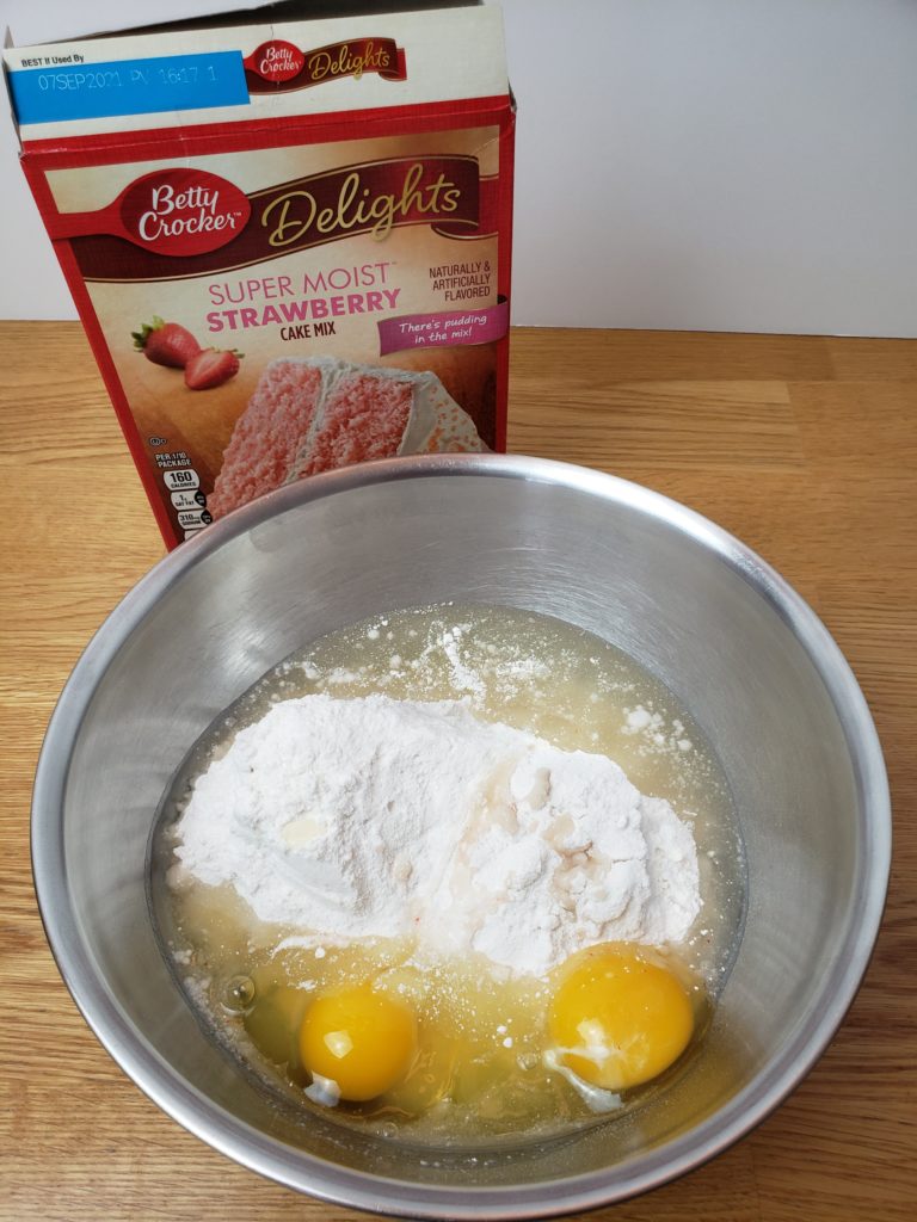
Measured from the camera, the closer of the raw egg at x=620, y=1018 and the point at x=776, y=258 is the raw egg at x=620, y=1018.
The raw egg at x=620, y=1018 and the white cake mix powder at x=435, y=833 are 3.0 in apart.
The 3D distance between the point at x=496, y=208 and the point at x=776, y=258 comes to 7.4 in.
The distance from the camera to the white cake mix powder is 18.5 in.
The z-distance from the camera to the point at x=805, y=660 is 18.0 in.
